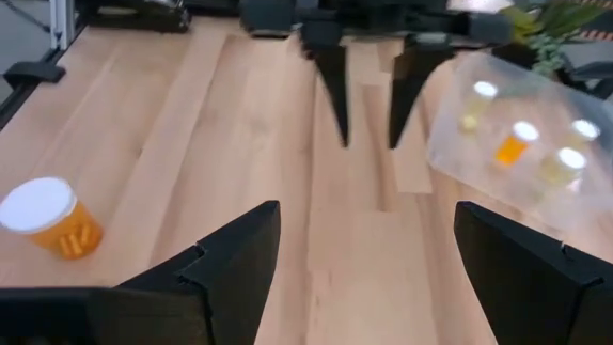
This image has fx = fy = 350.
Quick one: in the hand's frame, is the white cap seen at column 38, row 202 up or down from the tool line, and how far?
Down 0.067 m.
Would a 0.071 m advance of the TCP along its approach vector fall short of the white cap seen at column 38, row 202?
Yes.
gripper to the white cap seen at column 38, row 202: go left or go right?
Left.
